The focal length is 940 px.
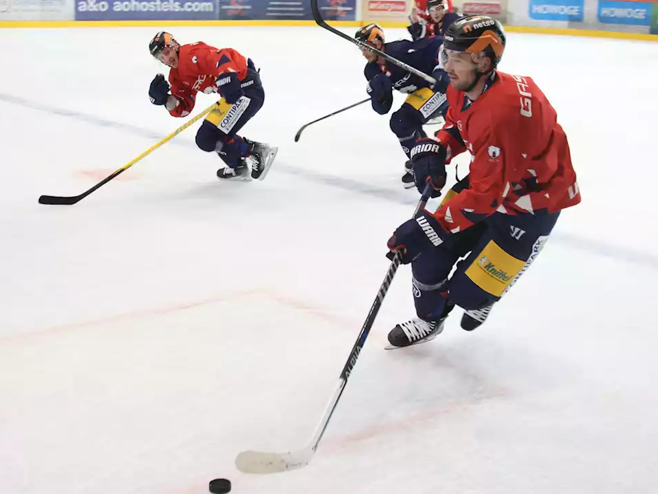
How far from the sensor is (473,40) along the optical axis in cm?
238

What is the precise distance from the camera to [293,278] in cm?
343

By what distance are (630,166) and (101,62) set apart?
671cm

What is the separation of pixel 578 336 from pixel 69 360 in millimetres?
1523

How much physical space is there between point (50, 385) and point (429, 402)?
986 millimetres

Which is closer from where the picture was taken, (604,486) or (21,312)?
(604,486)

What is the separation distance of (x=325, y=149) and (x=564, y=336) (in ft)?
11.2

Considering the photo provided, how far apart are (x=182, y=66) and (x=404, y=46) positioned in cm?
117

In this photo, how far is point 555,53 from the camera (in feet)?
42.2

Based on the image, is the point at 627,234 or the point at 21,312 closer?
the point at 21,312

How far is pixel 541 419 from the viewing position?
2310mm

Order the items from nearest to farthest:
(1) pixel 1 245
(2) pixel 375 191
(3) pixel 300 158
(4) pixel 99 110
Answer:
(1) pixel 1 245 < (2) pixel 375 191 < (3) pixel 300 158 < (4) pixel 99 110

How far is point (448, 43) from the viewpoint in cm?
241

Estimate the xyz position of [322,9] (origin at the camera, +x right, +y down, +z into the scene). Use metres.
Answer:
(-0.12, -4.42, 17.45)

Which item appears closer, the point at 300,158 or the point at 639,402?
the point at 639,402

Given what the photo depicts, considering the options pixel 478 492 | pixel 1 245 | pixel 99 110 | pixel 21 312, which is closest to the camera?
pixel 478 492

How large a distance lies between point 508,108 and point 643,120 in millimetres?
5481

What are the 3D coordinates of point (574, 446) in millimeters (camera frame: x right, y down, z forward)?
(576, 467, 2176)

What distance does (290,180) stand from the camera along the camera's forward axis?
5.14 metres

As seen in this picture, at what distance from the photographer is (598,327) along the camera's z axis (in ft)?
9.78

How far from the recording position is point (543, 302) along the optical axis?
10.6 ft

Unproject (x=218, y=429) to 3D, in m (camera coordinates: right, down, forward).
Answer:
(-0.26, 0.43, 2.22)

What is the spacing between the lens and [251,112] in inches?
196
